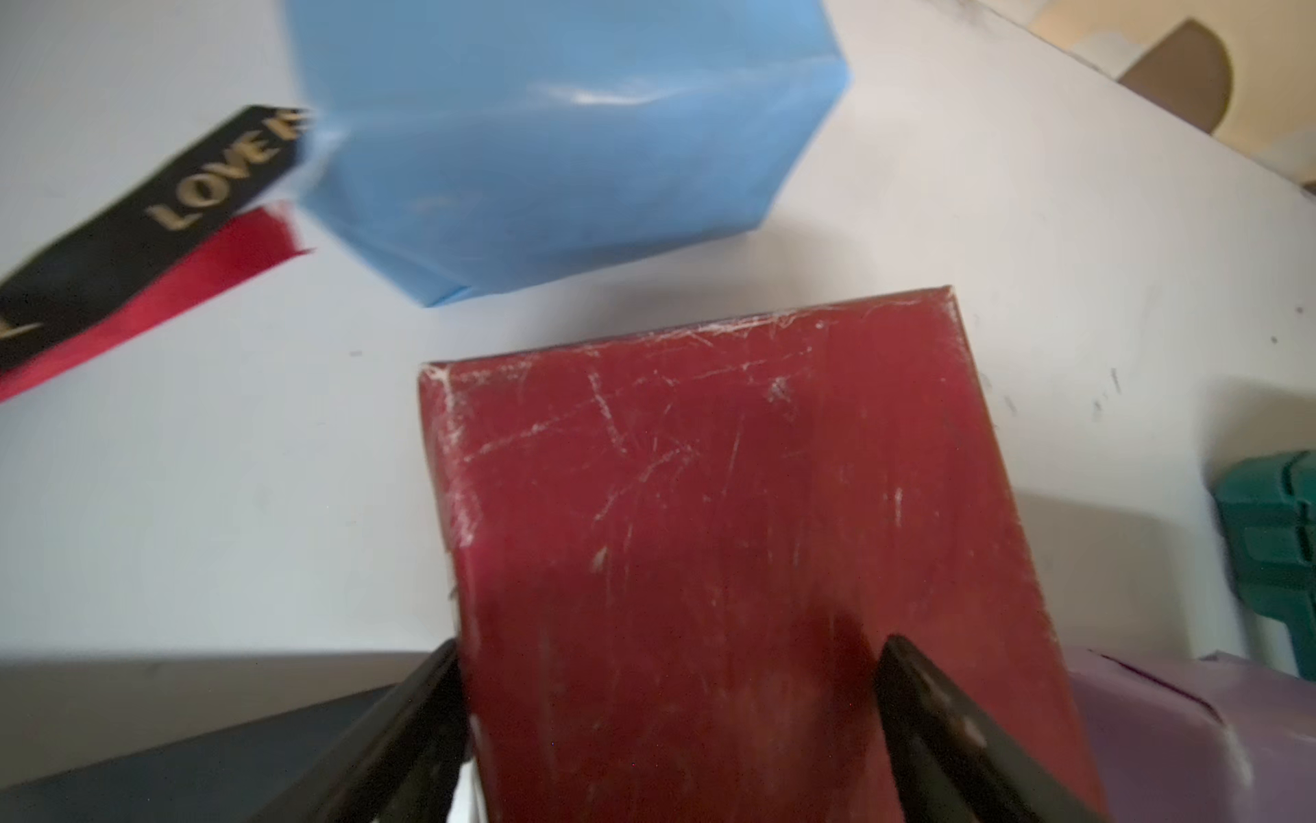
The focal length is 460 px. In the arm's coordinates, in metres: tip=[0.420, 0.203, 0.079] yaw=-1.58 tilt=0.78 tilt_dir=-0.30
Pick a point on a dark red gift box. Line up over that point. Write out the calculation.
Dark red gift box: at (713, 535)
Going straight down, the gripper lands at: (671, 665)
Offset right in the image ≈ 0.004 m
Offset up in the image ≈ 0.024 m
Image right, in the arm's axes = (cos(yaw), sin(yaw)) = (cos(-1.58), sin(-1.58)) = (-0.009, -1.000)
Image up, in the arm's axes = (-sin(yaw), cos(yaw)) = (1.000, -0.009)
Move = offset right · image right + offset up · image up = 0.004 · (-0.009, -1.000) + 0.024 · (1.000, -0.009) = (0.024, -0.004) m
New position = tip + move = (0.420, 0.203) + (0.024, -0.004) = (0.444, 0.199) m
Length of the move = √(0.024² + (-0.004)²) = 0.024 m
Lined up before the move (within 0.02 m)? 0.024 ≥ 0.02, so no
